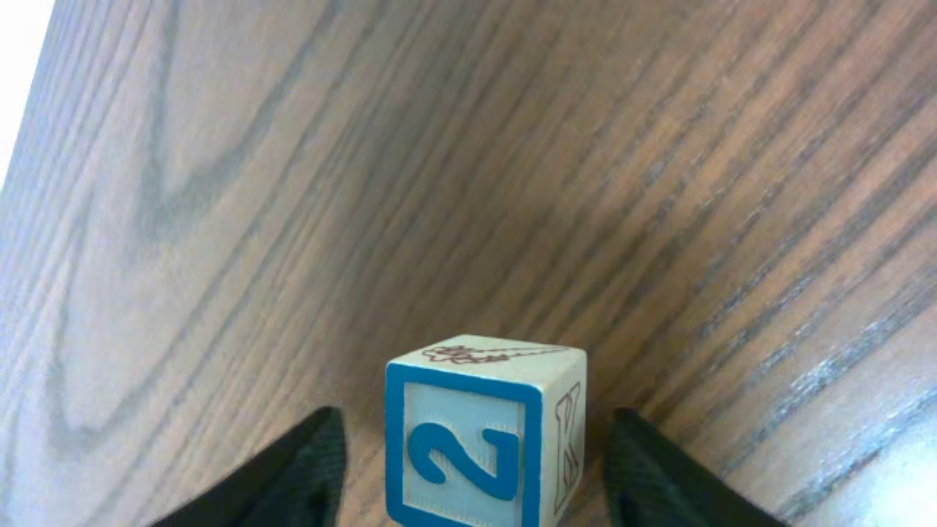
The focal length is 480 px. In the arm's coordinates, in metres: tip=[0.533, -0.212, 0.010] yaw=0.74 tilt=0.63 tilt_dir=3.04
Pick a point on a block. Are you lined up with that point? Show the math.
Block: pixel (483, 394)
Spot straight below the gripper: (466, 432)
Gap right in the picture ≈ 0.010 m
Gap up in the picture ≈ 0.012 m
Picture right, in the arm's axes = (cos(yaw), sin(yaw)) = (cos(0.74), sin(0.74)) = (0.738, 0.674)
Picture up, in the arm's axes = (-sin(yaw), cos(yaw)) = (-0.674, 0.738)
Move = gap right × picture right + gap up × picture up = 0.010 × (0.738, 0.674) + 0.012 × (-0.674, 0.738) = (-0.001, 0.016) m
New position = tip + move = (0.533, -0.212) + (-0.001, 0.016) = (0.532, -0.196) m
Length of the move = √((-0.001)² + 0.016²) = 0.016 m
Lined up (within 0.02 m)? 0.016 < 0.02, so yes
